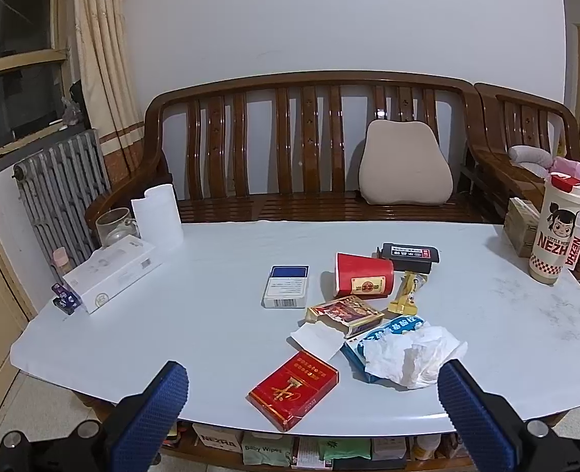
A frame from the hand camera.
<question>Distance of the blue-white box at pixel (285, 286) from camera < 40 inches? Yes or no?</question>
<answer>Yes.</answer>
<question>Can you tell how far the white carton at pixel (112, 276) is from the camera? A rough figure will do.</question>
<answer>The white carton at pixel (112, 276) sits about 20 inches away.</answer>
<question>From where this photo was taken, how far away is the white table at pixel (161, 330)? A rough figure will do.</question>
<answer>Approximately 17 inches.</answer>
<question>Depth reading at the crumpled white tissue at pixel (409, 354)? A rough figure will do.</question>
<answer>The crumpled white tissue at pixel (409, 354) sits about 12 inches away.</answer>
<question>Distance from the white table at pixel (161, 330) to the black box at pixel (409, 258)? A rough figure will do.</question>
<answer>Around 16 inches, point to point.</answer>
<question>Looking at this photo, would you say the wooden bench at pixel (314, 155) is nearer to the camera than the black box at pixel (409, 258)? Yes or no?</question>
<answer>No.</answer>
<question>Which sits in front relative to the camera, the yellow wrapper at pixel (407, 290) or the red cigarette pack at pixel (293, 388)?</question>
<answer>Should be the red cigarette pack.</answer>
